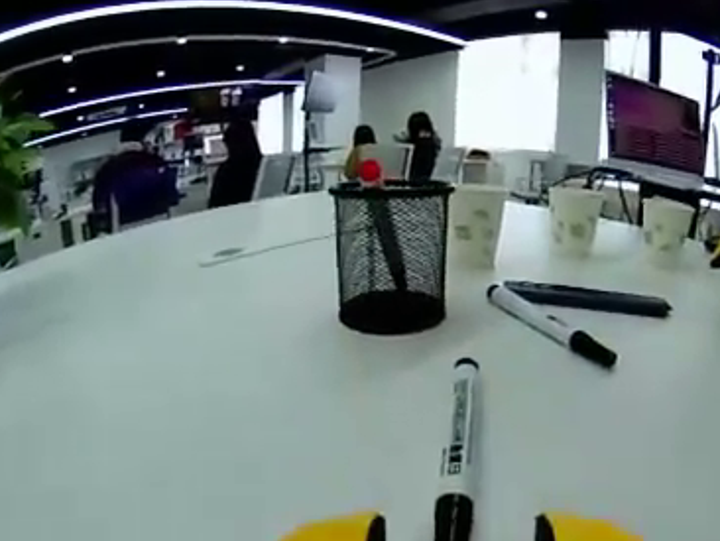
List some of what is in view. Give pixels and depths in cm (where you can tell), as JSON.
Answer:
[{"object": "round white bench", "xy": [87, 449]}, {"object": "slim dark laser pointer", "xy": [591, 298], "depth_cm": 30.5}, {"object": "black wire-mesh pen holder", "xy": [392, 256]}, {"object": "whiteboard marker", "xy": [453, 473], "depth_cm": 13.6}]

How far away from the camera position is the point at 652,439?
0.491ft

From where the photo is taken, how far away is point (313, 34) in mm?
5073

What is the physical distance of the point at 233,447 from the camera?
0.583 feet

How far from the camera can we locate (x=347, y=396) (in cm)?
21.4

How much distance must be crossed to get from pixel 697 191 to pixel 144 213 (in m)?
2.598

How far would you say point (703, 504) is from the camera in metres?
0.104

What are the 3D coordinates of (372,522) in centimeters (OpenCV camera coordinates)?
(0.1, 6.4, 9.4)

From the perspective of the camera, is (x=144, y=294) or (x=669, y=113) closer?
(x=144, y=294)

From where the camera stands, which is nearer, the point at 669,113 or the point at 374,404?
the point at 374,404

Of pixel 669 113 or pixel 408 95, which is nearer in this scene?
pixel 669 113

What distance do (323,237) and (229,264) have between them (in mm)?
155

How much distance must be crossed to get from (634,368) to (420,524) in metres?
0.178

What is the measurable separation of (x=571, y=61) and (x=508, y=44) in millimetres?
957

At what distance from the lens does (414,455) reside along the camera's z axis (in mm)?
165

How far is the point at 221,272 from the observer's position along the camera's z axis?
467 millimetres

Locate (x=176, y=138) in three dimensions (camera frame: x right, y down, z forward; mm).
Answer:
(-2830, -2031, 5645)

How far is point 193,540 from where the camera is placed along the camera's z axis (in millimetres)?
124
